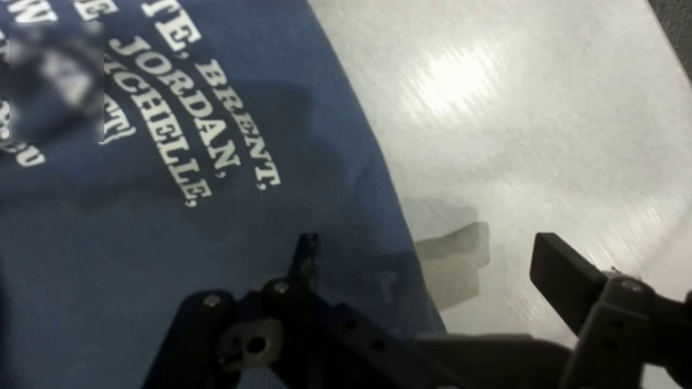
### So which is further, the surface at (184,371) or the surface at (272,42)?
the surface at (272,42)

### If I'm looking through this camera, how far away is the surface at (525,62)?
approximately 6.7 inches

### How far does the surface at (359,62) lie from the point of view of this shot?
approximately 6.3 inches

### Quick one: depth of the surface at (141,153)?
approximately 5.7 inches

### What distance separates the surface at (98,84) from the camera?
approximately 5.6 inches

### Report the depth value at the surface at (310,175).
approximately 6.1 inches

